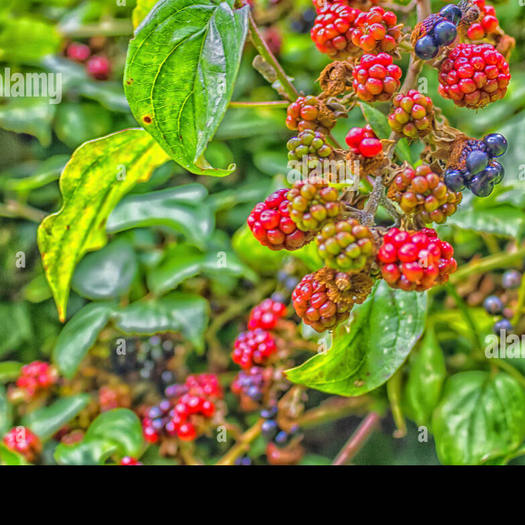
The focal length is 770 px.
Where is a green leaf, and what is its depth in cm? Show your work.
Position in the image: (92, 200)
Endpoints: (47, 277), (136, 129)
Span in pixels = sqrt((136 - 47)^2 + (277 - 129)^2) = 173 px
Actual span ≈ 4.1 cm
Depth = focal length * actual span / span in pixels = 770 * 4.1 / 173 = 18.2 cm
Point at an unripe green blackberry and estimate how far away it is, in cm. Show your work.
Position in the image: (424, 194)
Endpoints: (393, 179), (456, 210)
Span in pixels = sqrt((456 - 393)^2 + (210 - 179)^2) = 70 px
Actual span ≈ 1.3 cm
Depth = focal length * actual span / span in pixels = 770 * 1.3 / 70 = 14.3 cm
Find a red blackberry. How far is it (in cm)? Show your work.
Position in the image: (415, 259)
Endpoints: (377, 255), (456, 264)
Span in pixels = sqrt((456 - 377)^2 + (264 - 255)^2) = 80 px
Actual span ≈ 1.5 cm
Depth = focal length * actual span / span in pixels = 770 * 1.5 / 80 = 14.4 cm
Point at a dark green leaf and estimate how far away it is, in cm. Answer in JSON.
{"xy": [184, 72], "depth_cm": 15.4}
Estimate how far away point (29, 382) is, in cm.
25.4
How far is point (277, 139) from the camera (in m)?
0.267
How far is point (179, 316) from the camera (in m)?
0.235
